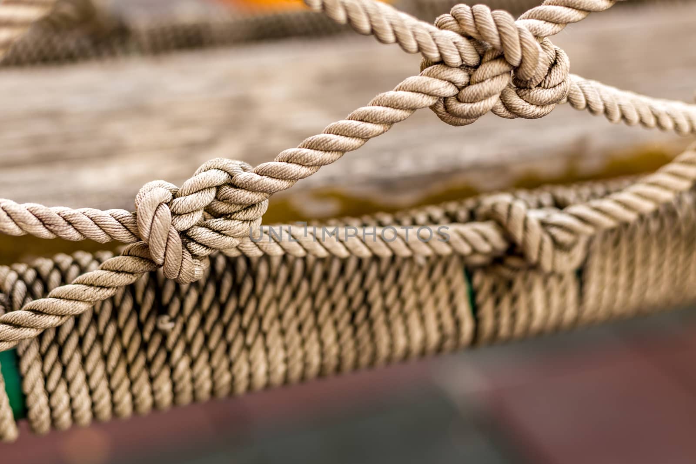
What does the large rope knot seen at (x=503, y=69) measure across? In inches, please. 3.1 inches
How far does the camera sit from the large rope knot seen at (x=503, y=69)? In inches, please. 18.9 inches
